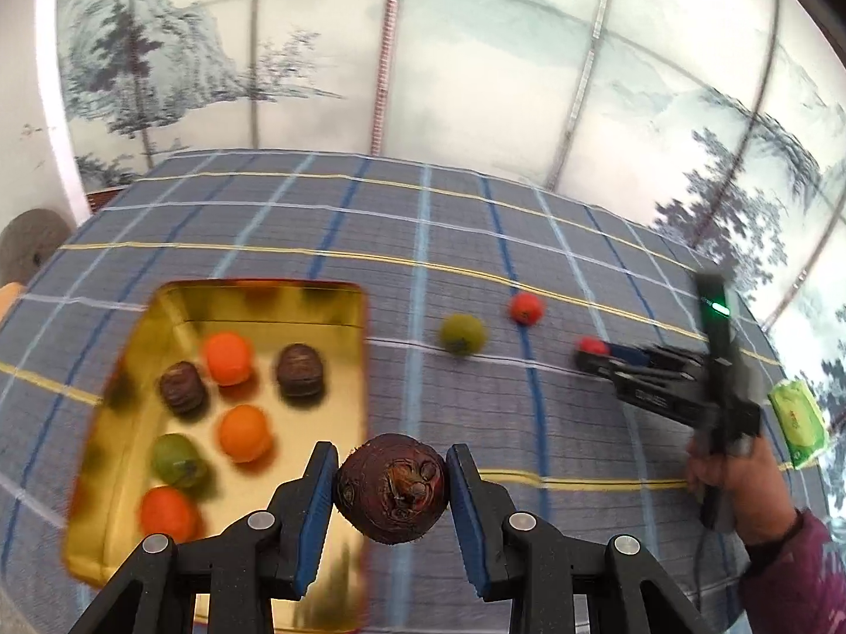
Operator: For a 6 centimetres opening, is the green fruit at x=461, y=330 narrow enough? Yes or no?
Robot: Yes
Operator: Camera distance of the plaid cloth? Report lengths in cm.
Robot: 41.0 centimetres
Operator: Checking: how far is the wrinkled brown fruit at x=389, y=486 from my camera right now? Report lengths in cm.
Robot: 9.6 centimetres
